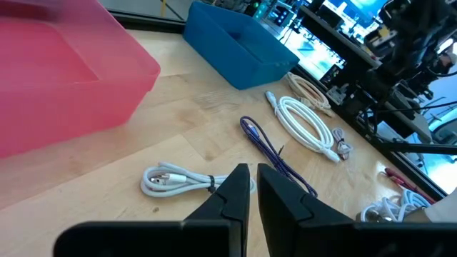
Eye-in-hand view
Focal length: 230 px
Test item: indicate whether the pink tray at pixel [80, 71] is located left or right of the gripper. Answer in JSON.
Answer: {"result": "left"}
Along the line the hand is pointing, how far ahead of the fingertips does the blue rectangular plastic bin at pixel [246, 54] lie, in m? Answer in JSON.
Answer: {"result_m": 0.32}
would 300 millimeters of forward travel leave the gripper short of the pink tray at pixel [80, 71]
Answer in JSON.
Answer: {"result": false}
